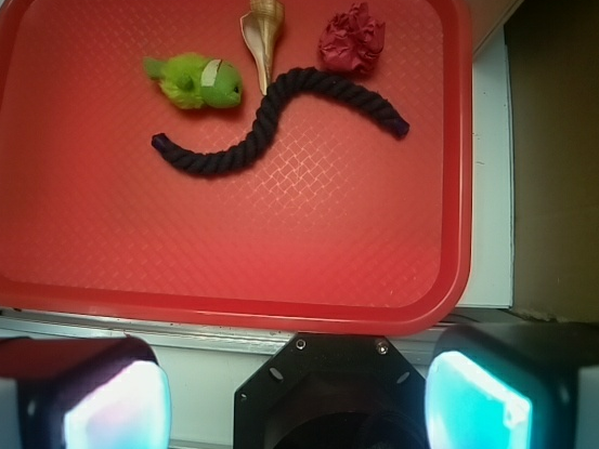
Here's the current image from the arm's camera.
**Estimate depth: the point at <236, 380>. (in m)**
The camera is 0.28m from the point at <236, 380>.

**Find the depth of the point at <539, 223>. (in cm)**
That's 27cm.

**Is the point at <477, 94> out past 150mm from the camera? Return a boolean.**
True

